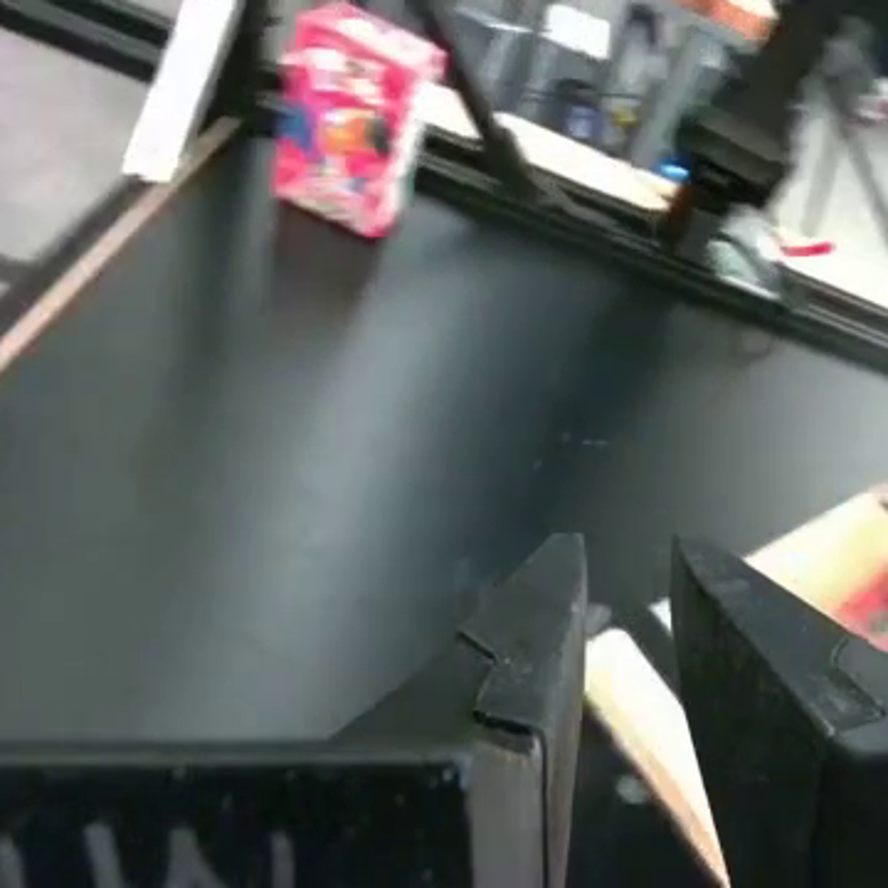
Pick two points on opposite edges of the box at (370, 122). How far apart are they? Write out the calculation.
Physical span ≈ 8.3 cm
Opposite edges: (286, 101), (420, 136)
Span in pixels = √((420 − 286)² + (136 − 101)²) = 138 px
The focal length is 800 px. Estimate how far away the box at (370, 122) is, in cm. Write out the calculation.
Depth = focal length × physical span / span in pixels = 800 × 8.3 / 138 = 48.1 cm
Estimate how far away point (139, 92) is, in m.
0.576
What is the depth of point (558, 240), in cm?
63.1
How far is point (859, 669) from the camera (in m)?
0.068
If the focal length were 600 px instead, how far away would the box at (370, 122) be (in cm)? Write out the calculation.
Depth = focal length × physical span / span in pixels = 600 × 8.3 / 138 = 36.1 cm
